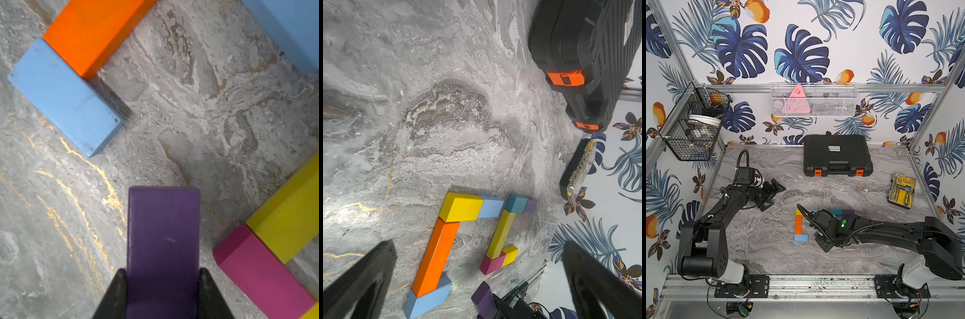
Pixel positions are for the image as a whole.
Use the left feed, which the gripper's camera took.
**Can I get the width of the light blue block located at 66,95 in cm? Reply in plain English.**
The real width of the light blue block located at 66,95 is roughly 2.8 centimetres.

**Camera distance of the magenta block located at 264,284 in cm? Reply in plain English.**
The range from the camera to the magenta block located at 264,284 is 13.0 centimetres.

